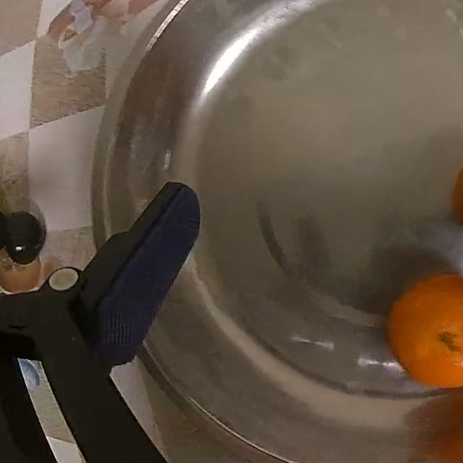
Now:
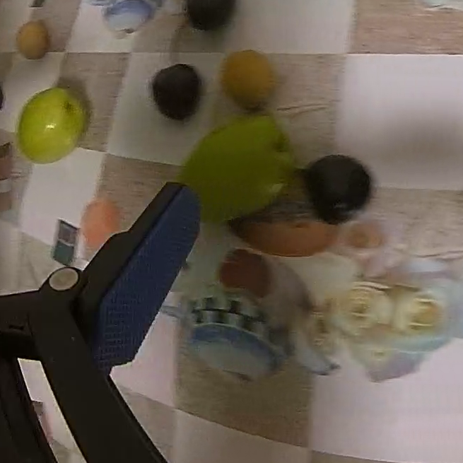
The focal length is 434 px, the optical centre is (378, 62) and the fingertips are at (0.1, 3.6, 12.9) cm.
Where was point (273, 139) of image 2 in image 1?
out of view
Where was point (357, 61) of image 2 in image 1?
[33, 133]
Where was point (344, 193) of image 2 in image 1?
[22, 239]
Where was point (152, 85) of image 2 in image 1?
out of view
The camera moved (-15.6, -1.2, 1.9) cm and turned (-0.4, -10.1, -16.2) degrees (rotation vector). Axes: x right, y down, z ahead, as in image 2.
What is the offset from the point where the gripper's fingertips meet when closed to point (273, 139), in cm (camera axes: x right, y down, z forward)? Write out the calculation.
Match in image 1: out of view, so can't triangulate
Depth ≈ 16.3 cm
Right of the camera ≈ -4.1 cm
Down from the camera ≈ 3.0 cm
Offset = (right, down, depth) - fingertips = (-4.1, 3.0, 16.3) - (0.1, 3.6, 12.9) = (-4.2, -0.6, 3.4) cm
Between the fingers? no
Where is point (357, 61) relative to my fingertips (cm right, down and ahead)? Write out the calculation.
Match in image 1: (33, 133)
Lens distortion: too large to triangulate
Depth ≈ 20.1 cm
Right of the camera = (x - centre x) * depth / focal length = (357 - 378) * 20.1 / 434 = -1.0 cm
Down from the camera = (y - centre y) * depth / focal length = (61 - 62) * 20.1 / 434 = 0.0 cm
Offset = (right, down, depth) - fingertips = (-1.0, 0.0, 20.1) - (0.1, 3.6, 12.9) = (-1.1, -3.6, 7.2) cm
Between the fingers? no
